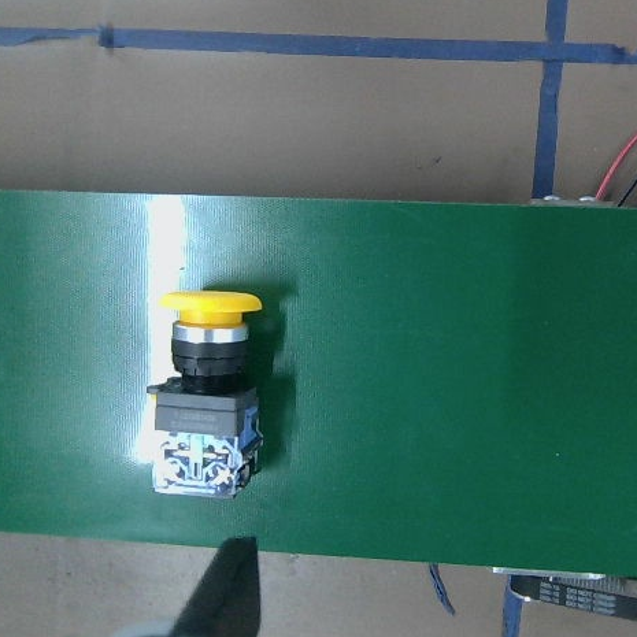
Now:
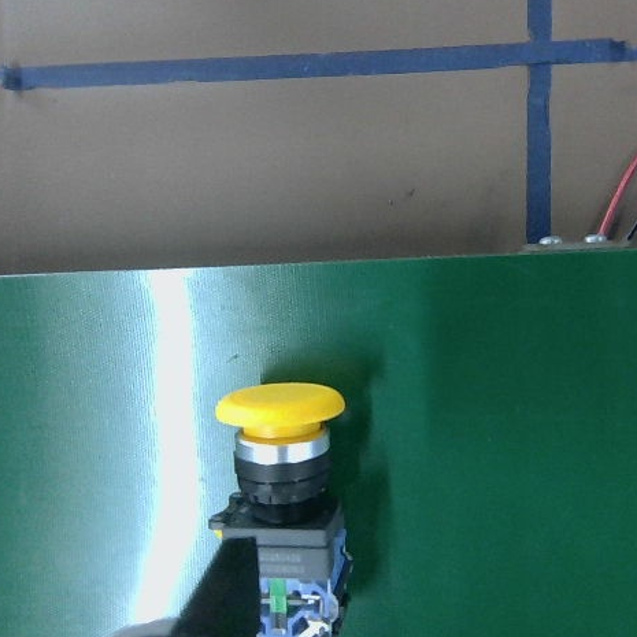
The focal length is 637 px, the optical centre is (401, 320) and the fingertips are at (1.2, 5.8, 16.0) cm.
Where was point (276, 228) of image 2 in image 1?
[319, 179]
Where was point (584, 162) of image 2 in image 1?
[584, 145]
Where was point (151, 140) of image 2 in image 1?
[219, 98]
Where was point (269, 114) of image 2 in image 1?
[323, 84]
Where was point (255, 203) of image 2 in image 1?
[303, 157]
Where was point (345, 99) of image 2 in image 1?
[389, 77]
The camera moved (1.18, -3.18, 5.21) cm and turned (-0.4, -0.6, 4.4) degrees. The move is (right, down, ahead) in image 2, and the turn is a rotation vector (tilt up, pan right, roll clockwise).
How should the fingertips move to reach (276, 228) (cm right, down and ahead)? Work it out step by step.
Match in image 1: (319, 179)
Lens distortion: small
With the camera's turn undone = (319, 179) rotated by (0.4, 0.6, -4.4) degrees = (315, 181)
Disparity in y = 181 − 228 = -47 px
Pixels from centre = 181 − 320 = -139 px
Depth = (focal length × move down − pixels from centre × move ahead) ÷ disparity = (637 × (-3.18) − (-139) × 5.21) ÷ (-47) = (-2025.66 − (-724.19)) ÷ (-47) = -1301.47 ÷ (-47) = 27.7 cm
Right of the camera = (x − centre x) × depth ÷ focal length = (276 − 401) × 27.7 ÷ 637 = -5.4 cm
Down from the camera = (y − centre y) × depth ÷ focal length = (228 − 320) × 27.7 ÷ 637 = -4.0 cm
Offset = (right, down, depth) − fingertips = (-5.4, -4.0, 27.7) − (1.2, 5.8, 16.0) = (-6.6, -9.8, 11.7) cm
Between the fingers? no
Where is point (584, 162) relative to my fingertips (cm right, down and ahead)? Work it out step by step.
Match in image 1: (584, 145)
Lens distortion: small
With the camera's turn undone = (584, 145) rotated by (0.4, 0.6, -4.4) degrees = (577, 126)
Disparity in y = 126 − 162 = -36 px
Pixels from centre = 126 − 320 = -194 px
Depth = (focal length × move down − pixels from centre × move ahead) ÷ disparity = (637 × (-3.18) − (-194) × 5.21) ÷ (-36) = (-2025.66 − (-1010.74)) ÷ (-36) = -1014.92 ÷ (-36) = 28.2 cm
Right of the camera = (x − centre x) × depth ÷ focal length = (584 − 401) × 28.2 ÷ 637 = 8.1 cm
Down from the camera = (y − centre y) × depth ÷ focal length = (162 − 320) × 28.2 ÷ 637 = -7.0 cm
Offset = (right, down, depth) − fingertips = (8.1, -7.0, 28.2) − (1.2, 5.8, 16.0) = (6.9, -12.8, 12.2) cm
Between the fingers? no
